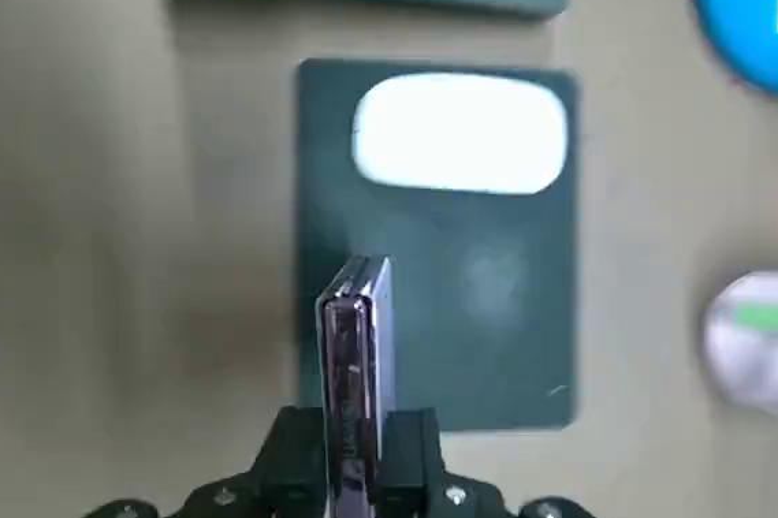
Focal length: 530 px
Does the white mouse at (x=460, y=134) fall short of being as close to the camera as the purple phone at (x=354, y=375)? Yes.
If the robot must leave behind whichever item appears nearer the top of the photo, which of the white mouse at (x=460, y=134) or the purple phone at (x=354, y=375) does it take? The purple phone.
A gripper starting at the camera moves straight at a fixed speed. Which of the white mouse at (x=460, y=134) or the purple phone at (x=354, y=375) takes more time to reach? The white mouse.
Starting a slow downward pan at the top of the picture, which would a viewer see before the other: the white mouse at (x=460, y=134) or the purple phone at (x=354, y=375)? The white mouse.
